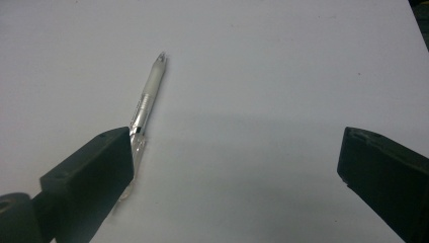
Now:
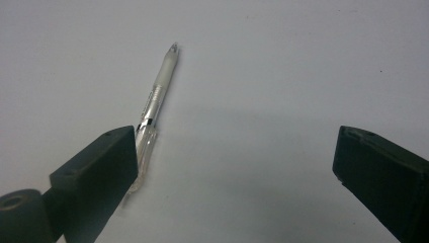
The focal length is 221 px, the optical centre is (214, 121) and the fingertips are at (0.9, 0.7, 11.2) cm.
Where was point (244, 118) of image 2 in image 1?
[234, 123]
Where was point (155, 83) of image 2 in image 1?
[143, 92]
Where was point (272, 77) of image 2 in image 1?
[261, 82]
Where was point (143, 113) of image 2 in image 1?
[132, 122]
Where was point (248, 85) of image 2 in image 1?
[237, 90]
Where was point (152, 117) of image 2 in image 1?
[141, 126]
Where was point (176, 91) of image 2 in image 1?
[164, 99]
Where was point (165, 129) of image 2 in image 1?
[154, 136]
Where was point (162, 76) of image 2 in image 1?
[150, 85]
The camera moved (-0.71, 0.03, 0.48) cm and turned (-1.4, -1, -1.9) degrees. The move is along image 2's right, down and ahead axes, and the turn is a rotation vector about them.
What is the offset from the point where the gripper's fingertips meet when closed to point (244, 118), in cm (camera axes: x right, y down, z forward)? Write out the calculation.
Same point in image 1: (234, 123)
Lens distortion: small
With the camera's turn undone = (234, 123) rotated by (1.4, 1, 1.9) degrees = (238, 118)
Parallax in x = 238 - 244 = -6 px, too small to triangulate
Depth by eye ≈ 16.9 cm
Right of the camera = (x - centre x) * depth / focal length = (244 - 214) * 16.9 / 221 = 2.3 cm
Down from the camera = (y - centre y) * depth / focal length = (118 - 121) * 16.9 / 221 = -0.2 cm
Offset = (right, down, depth) - fingertips = (2.3, -0.2, 16.9) - (0.9, 0.7, 11.2) = (1.4, -0.9, 5.7) cm
Between the fingers? no
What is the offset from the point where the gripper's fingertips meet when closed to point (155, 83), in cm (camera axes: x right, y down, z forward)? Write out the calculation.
Same point in image 1: (143, 92)
Lens distortion: small
With the camera's turn undone = (143, 92) rotated by (1.4, 1, 1.9) degrees = (148, 84)
Parallax in x = 148 - 155 = -7 px, too small to triangulate
Depth by eye ≈ 18.9 cm
Right of the camera = (x - centre x) * depth / focal length = (155 - 214) * 18.9 / 221 = -5.0 cm
Down from the camera = (y - centre y) * depth / focal length = (83 - 121) * 18.9 / 221 = -3.2 cm
Offset = (right, down, depth) - fingertips = (-5.0, -3.2, 18.9) - (0.9, 0.7, 11.2) = (-5.9, -3.9, 7.7) cm
Between the fingers? no
